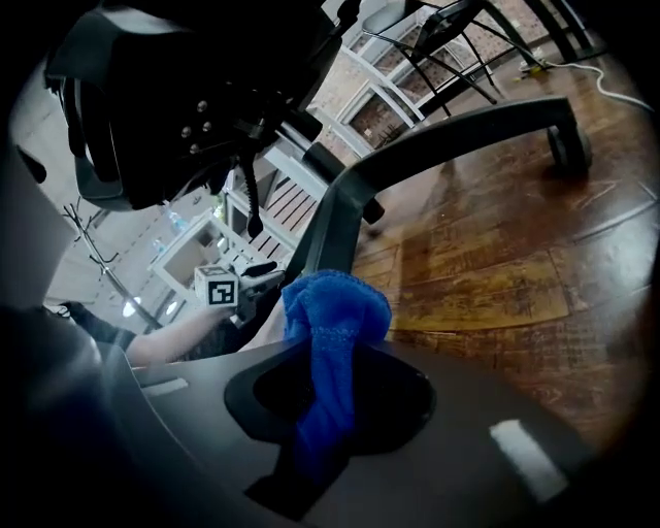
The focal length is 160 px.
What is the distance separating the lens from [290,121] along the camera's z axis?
0.225 metres

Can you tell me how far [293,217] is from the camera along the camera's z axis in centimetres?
276.1

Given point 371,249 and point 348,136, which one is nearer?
point 371,249

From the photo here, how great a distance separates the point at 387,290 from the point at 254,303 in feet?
1.002

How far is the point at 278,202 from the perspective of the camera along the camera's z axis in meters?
2.676

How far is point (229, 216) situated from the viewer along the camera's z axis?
1.231 metres

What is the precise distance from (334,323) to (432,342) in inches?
4.54

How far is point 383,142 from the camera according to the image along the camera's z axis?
206.3 centimetres

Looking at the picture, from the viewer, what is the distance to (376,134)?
2.005 meters

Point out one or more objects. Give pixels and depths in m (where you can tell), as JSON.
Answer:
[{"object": "blue cloth", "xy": [332, 321], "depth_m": 0.095}, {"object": "castor", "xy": [567, 150]}]

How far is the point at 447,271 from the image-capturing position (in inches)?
6.66

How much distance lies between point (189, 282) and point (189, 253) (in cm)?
60.7

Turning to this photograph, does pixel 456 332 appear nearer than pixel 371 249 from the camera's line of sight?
Yes

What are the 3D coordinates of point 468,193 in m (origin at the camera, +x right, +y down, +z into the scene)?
(0.235, -0.115, 0.206)

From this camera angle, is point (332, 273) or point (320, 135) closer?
point (332, 273)

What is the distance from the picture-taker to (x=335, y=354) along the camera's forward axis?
9.1cm

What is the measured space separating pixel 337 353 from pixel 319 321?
0.024 metres

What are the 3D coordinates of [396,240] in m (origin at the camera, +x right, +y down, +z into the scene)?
(0.131, -0.039, 0.303)
